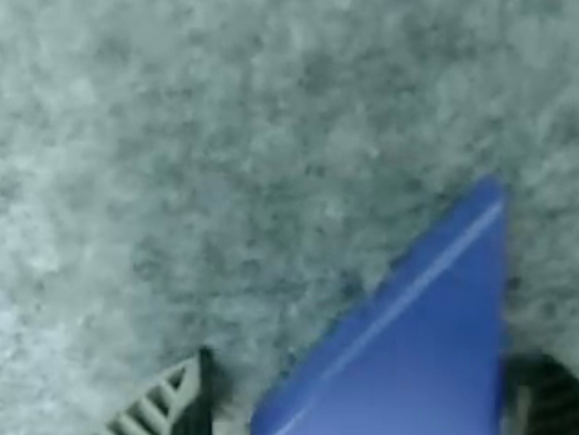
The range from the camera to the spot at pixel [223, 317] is 4 inches.
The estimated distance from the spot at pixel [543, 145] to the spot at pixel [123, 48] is 2 inches.
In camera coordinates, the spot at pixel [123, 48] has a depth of 4 inches.
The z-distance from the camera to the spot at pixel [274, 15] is 4 inches.
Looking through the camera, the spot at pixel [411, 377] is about 4 inches away.
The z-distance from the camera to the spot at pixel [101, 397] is 5 inches.
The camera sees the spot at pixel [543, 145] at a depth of 4 inches.
